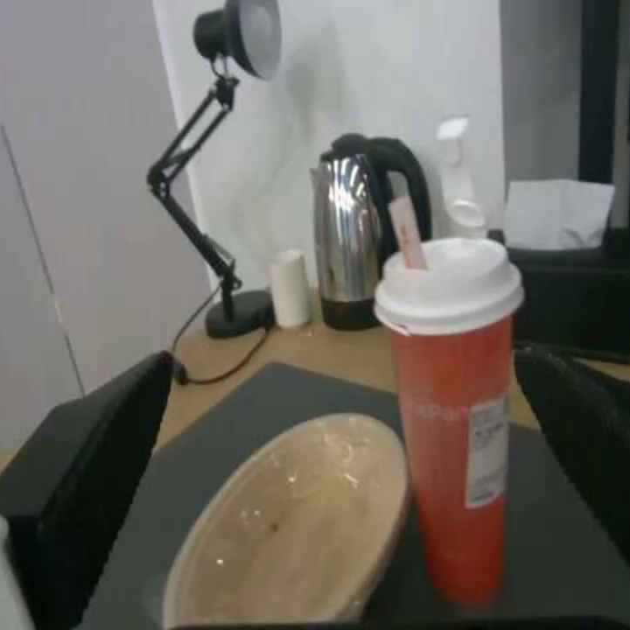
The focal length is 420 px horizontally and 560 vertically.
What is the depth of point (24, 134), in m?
1.000
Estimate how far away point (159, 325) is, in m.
1.221
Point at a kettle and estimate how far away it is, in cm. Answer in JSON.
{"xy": [355, 239], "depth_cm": 69.0}
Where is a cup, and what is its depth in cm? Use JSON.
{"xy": [445, 311], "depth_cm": 23.4}
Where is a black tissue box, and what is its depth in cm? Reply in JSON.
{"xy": [583, 307], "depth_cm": 50.9}
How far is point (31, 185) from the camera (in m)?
1.025
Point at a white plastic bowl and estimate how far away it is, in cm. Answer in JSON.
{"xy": [294, 541], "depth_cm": 36.0}
